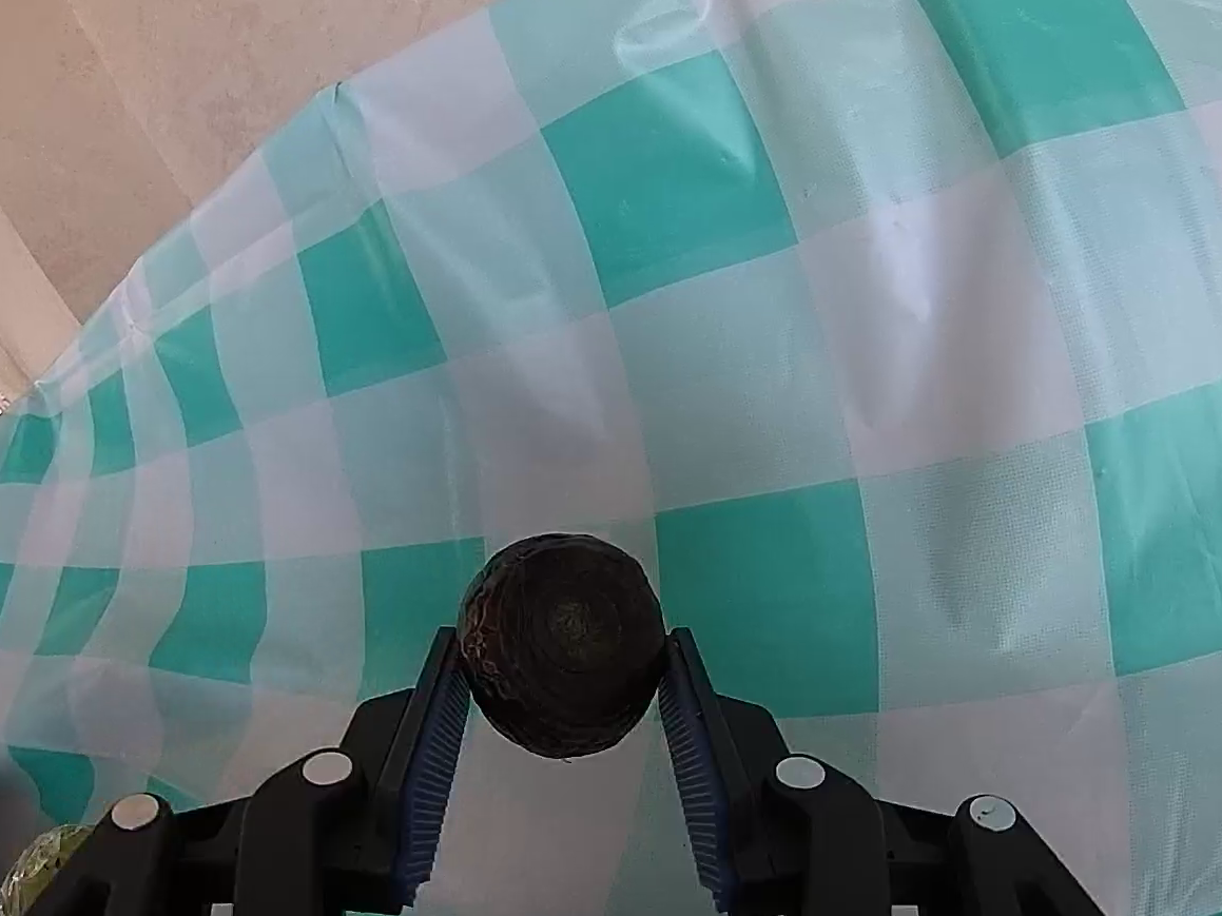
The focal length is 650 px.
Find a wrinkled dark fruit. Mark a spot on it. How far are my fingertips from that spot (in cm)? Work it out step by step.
Where the fingertips would meet: at (568, 667), depth ≈ 12.9 cm
Wrinkled dark fruit: at (561, 624), depth ≈ 11.0 cm
Forward = object depth - fingertip depth = 11.0 - 12.9 = -1.9 cm
Right of the fingertips ≈ -0.1 cm
Down from the fingertips ≈ -1.3 cm
Total distance = sqrt(forward^2 + right^2 + down^2) = sqrt((-1.9)^2 + (-0.1)^2 + (-1.3)^2) = 2.3 cm
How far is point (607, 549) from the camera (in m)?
0.119
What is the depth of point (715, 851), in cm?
7.1
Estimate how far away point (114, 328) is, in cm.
28.9
